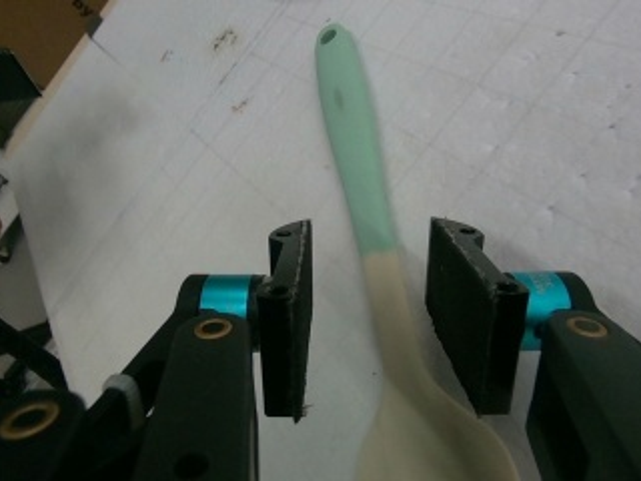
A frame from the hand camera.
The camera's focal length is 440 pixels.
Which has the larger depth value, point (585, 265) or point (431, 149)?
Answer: Point (431, 149)
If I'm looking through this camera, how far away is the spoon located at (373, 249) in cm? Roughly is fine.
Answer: ~13 cm
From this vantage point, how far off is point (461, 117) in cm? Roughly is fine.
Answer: ~13 cm
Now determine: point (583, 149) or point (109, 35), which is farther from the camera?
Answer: Point (109, 35)
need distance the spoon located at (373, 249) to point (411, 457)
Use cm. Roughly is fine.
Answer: ~6 cm
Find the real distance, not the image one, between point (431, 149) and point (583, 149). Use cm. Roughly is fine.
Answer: ~4 cm
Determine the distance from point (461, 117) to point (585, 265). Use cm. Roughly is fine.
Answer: ~6 cm
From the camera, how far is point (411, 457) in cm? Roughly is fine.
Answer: ~11 cm
